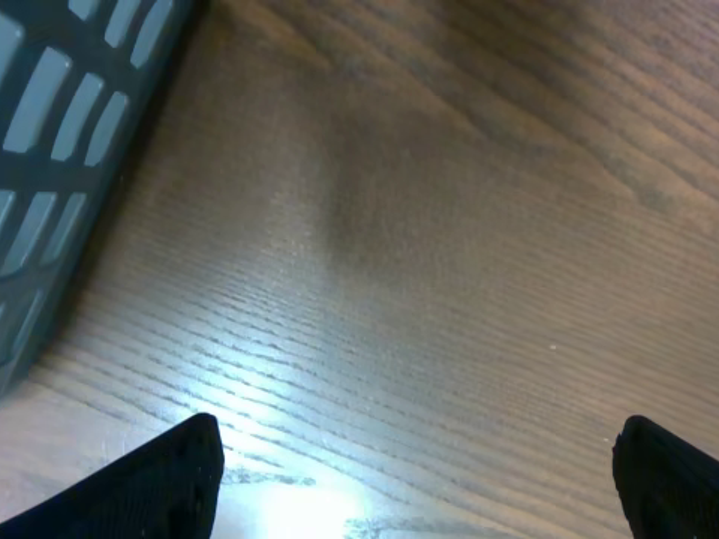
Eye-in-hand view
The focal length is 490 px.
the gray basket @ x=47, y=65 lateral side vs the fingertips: left
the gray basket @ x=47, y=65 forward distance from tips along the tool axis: 5 cm
